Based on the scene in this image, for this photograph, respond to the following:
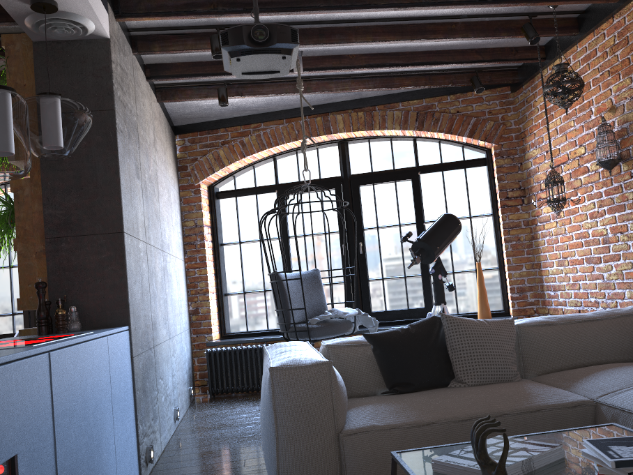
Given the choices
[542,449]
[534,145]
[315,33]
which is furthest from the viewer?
[534,145]

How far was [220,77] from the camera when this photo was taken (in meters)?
4.72

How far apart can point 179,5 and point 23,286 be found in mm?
1829

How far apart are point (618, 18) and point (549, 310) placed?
2.44m

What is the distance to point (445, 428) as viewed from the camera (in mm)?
2516

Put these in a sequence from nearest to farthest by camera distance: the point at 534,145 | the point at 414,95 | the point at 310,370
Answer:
the point at 310,370 < the point at 534,145 < the point at 414,95

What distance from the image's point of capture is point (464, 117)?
5766 millimetres

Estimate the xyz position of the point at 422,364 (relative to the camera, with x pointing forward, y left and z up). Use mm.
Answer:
(3038, -522, -627)

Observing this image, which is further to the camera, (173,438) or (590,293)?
(590,293)

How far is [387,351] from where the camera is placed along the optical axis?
3.07m

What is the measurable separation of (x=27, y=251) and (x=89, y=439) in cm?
145

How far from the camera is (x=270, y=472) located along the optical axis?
8.33 ft

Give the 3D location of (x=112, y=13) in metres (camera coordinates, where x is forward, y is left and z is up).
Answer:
(3.56, 1.16, 1.27)

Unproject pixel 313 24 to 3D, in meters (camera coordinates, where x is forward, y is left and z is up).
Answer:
(4.22, 0.02, 1.44)

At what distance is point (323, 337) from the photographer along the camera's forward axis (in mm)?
4383

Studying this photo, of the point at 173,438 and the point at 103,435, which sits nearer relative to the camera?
the point at 103,435

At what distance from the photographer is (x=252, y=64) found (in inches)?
132

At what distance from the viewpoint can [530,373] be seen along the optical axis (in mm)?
3315

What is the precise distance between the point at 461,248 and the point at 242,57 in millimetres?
40765

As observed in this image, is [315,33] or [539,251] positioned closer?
[315,33]

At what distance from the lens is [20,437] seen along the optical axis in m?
1.73

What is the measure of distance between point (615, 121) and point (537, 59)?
3.41 ft

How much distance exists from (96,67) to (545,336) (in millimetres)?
2849
